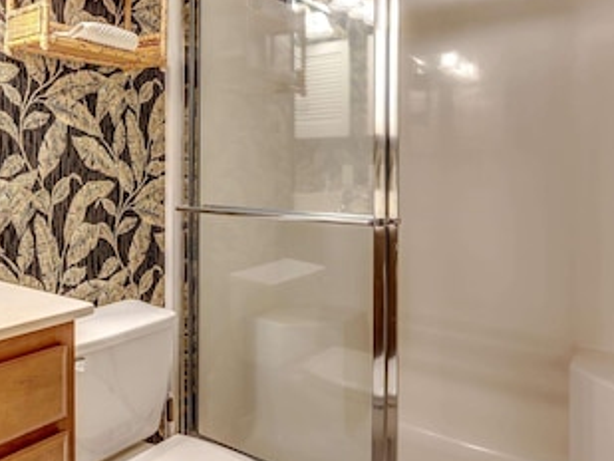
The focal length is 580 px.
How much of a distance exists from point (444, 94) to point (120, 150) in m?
1.37

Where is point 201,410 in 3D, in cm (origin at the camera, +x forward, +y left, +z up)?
(219, 40, -65)

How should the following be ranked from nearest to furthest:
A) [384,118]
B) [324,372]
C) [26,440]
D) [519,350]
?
[26,440] → [384,118] → [324,372] → [519,350]

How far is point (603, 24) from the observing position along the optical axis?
7.32 ft

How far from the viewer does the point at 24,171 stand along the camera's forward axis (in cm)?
148

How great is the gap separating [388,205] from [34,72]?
3.51ft

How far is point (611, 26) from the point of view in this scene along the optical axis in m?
2.22

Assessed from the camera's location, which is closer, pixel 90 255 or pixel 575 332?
pixel 90 255

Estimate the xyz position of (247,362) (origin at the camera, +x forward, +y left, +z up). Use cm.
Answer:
(219, 23, -47)

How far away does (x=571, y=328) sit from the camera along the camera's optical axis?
2392 millimetres

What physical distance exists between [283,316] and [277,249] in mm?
258

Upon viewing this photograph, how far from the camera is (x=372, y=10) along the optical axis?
1.67 meters

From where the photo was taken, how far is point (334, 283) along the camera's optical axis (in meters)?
1.98

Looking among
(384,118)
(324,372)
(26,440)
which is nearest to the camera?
(26,440)

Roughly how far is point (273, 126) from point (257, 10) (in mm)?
405

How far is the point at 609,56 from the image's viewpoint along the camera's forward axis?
224cm

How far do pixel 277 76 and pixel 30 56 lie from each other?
0.84m

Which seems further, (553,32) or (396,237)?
(553,32)

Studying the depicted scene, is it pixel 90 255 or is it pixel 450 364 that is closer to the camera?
pixel 90 255

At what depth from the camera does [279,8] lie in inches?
74.7

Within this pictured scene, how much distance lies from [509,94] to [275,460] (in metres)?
1.60

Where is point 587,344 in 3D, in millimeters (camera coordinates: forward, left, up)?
(2375, -951, -381)

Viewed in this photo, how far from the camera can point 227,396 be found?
2192mm
